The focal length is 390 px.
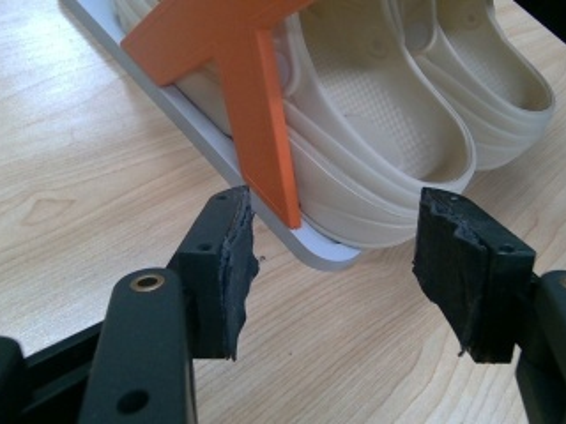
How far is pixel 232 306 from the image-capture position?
8.5 cm

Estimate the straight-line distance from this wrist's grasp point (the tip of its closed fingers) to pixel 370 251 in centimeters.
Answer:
10.8

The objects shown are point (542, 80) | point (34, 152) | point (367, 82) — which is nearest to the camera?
point (34, 152)

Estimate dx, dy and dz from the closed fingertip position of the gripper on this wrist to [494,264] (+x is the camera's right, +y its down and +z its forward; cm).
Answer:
(2.6, 0.8, -4.0)

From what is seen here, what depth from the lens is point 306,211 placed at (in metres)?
0.189

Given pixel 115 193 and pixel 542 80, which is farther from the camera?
pixel 542 80

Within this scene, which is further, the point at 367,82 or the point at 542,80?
the point at 542,80

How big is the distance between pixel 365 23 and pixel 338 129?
8.6 cm

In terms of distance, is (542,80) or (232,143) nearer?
(232,143)

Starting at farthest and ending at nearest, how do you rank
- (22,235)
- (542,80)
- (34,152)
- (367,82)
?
(542,80), (367,82), (34,152), (22,235)

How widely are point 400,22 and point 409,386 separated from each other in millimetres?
188

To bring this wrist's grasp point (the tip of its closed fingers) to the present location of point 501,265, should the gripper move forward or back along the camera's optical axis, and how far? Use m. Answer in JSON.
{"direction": "back", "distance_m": 0.040}

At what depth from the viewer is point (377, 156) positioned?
15.8 centimetres

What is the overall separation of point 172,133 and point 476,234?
0.175 m

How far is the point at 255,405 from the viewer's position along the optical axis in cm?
15.4

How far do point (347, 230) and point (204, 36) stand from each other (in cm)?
10.7

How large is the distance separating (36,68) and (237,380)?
0.192 m

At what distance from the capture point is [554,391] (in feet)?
0.207

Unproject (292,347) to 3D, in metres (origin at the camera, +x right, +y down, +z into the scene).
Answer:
(0.005, 0.060, 0.171)

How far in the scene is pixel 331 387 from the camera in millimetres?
167

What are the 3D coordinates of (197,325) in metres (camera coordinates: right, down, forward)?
(-0.018, 0.024, 0.080)

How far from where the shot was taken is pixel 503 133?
221 mm

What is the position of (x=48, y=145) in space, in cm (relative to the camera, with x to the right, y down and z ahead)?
(-11.2, -3.2, 18.7)

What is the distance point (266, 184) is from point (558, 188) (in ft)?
0.853

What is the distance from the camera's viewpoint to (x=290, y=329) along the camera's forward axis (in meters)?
0.175

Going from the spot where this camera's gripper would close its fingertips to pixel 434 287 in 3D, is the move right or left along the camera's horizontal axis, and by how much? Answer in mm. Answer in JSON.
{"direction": "right", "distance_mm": 23}

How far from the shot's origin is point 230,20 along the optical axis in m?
0.148
